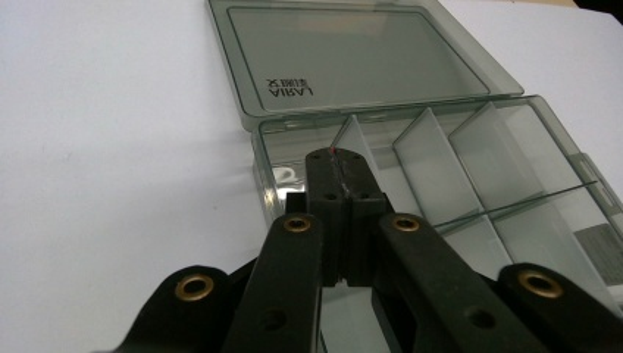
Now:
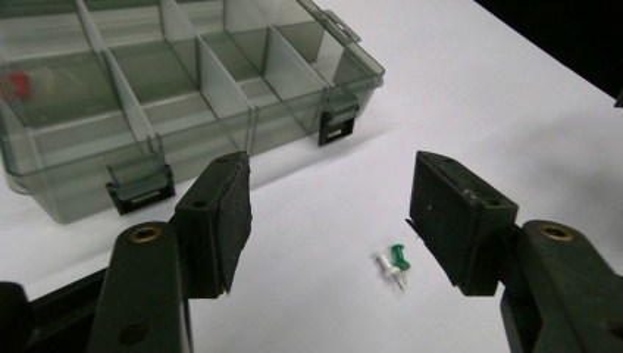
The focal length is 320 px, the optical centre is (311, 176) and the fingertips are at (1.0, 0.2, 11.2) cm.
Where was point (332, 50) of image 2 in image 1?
[585, 213]
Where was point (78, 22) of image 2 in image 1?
[336, 134]
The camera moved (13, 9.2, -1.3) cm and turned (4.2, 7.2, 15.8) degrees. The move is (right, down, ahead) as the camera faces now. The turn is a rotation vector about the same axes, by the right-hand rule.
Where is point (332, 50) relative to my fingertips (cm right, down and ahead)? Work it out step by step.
In image 1: (585, 213)
Lens distortion: small
Corrected for the turn = (585, 213) rotated by (-4.2, -7.2, -15.8) degrees = (525, 168)
Disparity in x = 525 − 332 = 193 px
Pixels from centre = 525 − 311 = 214 px
Depth = (focal length × move right − pixels from centre × move ahead) / disparity = (320 × 13 − 214 × (-1.3)) / 193 = (4160 − (-278.2)) / 193 = 4438.2 / 193 = 23.0 cm
Right of the camera = (x − centre x) × depth / focal length = (332 − 311) × 23.0 / 320 = 1.5 cm
Down from the camera = (y − centre y) × depth / focal length = (50 − 176) × 23.0 / 320 = -9.1 cm
From the fingertips = (right, down, depth) − fingertips = (1.5, -9.1, 23.0) − (1.0, 0.2, 11.2) = (0.5, -9.3, 11.8) cm
Between the fingers? no
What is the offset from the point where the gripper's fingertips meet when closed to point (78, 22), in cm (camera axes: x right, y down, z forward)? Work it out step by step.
In image 1: (336, 134)
Lens distortion: small
Corrected for the turn = (336, 134) rotated by (-4.2, -7.2, -15.8) degrees = (287, 158)
Disparity in x = 287 − 78 = 209 px
Pixels from centre = 287 − 311 = -24 px
Depth = (focal length × move right − pixels from centre × move ahead) / disparity = (320 × 13 − (-24) × (-1.3)) / 209 = (4160 − 31.2) / 209 = 4128.8 / 209 = 19.8 cm
Right of the camera ≈ -14.6 cm
Down from the camera ≈ -9.6 cm
From the fingertips = (right, down, depth) − fingertips = (-14.6, -9.6, 19.8) − (1.0, 0.2, 11.2) = (-15.6, -9.8, 8.6) cm
Between the fingers? no
